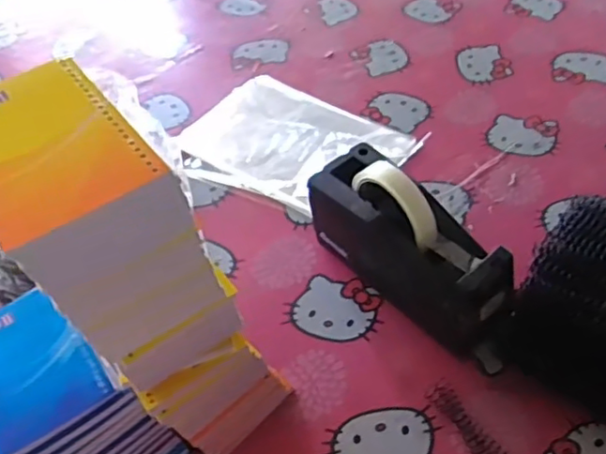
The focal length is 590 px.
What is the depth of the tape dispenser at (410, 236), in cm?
54.0
